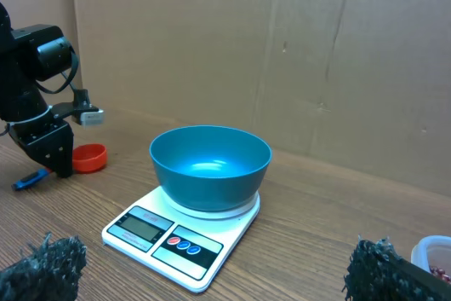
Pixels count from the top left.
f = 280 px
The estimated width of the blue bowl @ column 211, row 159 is 14 centimetres.
